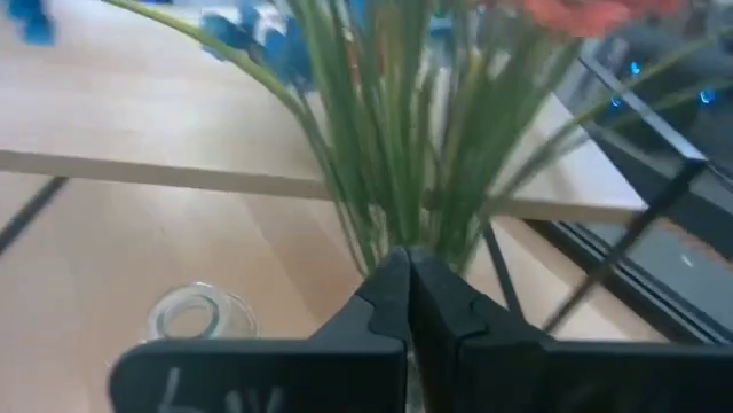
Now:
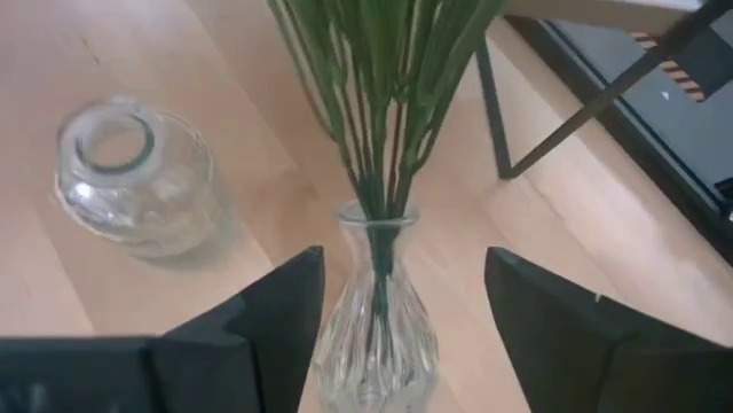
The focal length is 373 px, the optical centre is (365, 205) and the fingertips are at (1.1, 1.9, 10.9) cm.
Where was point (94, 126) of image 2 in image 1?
[174, 305]
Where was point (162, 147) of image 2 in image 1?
[225, 324]
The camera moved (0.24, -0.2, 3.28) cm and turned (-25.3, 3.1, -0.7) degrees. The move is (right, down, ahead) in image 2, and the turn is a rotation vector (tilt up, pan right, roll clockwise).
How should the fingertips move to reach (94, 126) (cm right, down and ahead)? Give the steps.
Same point in image 1: (174, 305)
Lens distortion: small
Corrected for the turn = (174, 305) rotated by (25.3, -3.1, 0.7) degrees = (151, 135)
Parallax in x = 151 - 94 = 57 px
Pixels from centre = 151 - 365 = -214 px
Depth = (focal length · move right - pixels from centre · move ahead) / parallax = (373 · 0.24 - (-214) · 3.28) / 57 = (89.52 - (-701.92)) / 57 = 791.44 / 57 = 13.9 cm
Right of the camera ≈ -10.3 cm
Down from the camera ≈ -3.0 cm
Offset = (right, down, depth) - fingertips = (-10.3, -3.0, 13.9) - (1.1, 1.9, 10.9) = (-11.4, -4.9, 3.0) cm
Between the fingers? no
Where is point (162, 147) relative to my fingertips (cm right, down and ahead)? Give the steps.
Same point in image 1: (225, 324)
Lens distortion: small
Corrected for the turn = (225, 324) rotated by (25.3, -3.1, 0.7) degrees = (207, 154)
Parallax in x = 207 - 162 = 45 px
Pixels from centre = 207 - 365 = -158 px
Depth = (focal length · move right - pixels from centre · move ahead) / parallax = (373 · 0.24 - (-158) · 3.28) / 45 = (89.52 - (-518.24)) / 45 = 607.76 / 45 = 13.5 cm
Right of the camera = (x - centre x) · depth / focal length = (162 - 365) · 13.5 / 373 = -7.3 cm
Down from the camera = (y - centre y) · depth / focal length = (147 - 205) · 13.5 / 373 = -2.1 cm
Offset = (right, down, depth) - fingertips = (-7.3, -2.1, 13.5) - (1.1, 1.9, 10.9) = (-8.4, -4.0, 2.6) cm
Between the fingers? no
